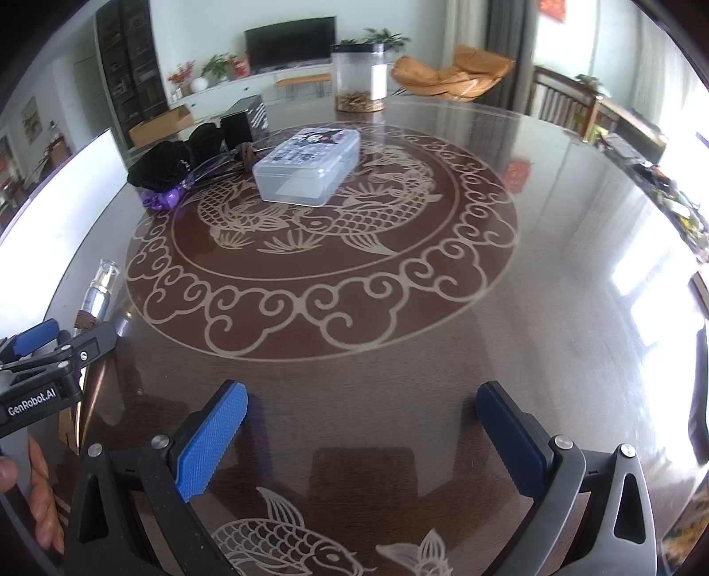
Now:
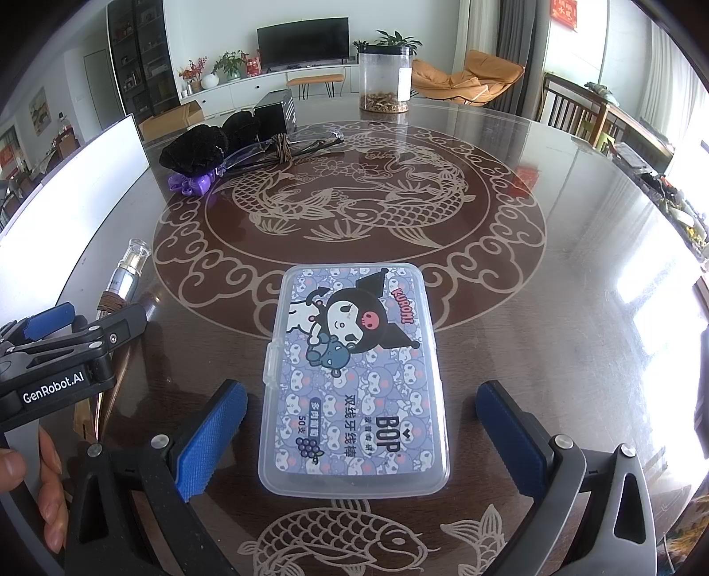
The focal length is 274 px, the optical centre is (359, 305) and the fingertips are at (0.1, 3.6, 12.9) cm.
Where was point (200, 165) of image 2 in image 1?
[165, 181]
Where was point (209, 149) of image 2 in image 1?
[170, 165]
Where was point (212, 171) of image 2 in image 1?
[179, 185]
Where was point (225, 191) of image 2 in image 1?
[193, 204]
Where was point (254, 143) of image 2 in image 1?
[220, 154]
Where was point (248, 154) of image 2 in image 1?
[215, 165]
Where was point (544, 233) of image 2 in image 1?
[518, 232]
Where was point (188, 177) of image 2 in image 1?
[158, 192]
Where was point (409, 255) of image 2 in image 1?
[359, 265]
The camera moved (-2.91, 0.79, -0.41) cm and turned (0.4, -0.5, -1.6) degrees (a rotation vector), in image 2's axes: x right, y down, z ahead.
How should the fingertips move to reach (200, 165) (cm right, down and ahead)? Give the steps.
Same point in image 1: (165, 181)
Lens distortion: too large to triangulate
Estimated depth ≈ 18.7 cm
Right of the camera ≈ -13.9 cm
Down from the camera ≈ -12.3 cm
Offset = (right, down, depth) − fingertips = (-13.9, -12.3, 18.7) − (0.1, 3.6, 12.9) = (-14.0, -15.9, 5.8) cm
Between the fingers? no
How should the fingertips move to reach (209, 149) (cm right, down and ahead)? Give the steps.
Same point in image 1: (170, 165)
Lens distortion: too large to triangulate
Estimated depth ≈ 18.2 cm
Right of the camera ≈ -12.9 cm
Down from the camera ≈ -13.5 cm
Offset = (right, down, depth) − fingertips = (-12.9, -13.5, 18.2) − (0.1, 3.6, 12.9) = (-13.0, -17.1, 5.3) cm
Between the fingers? no
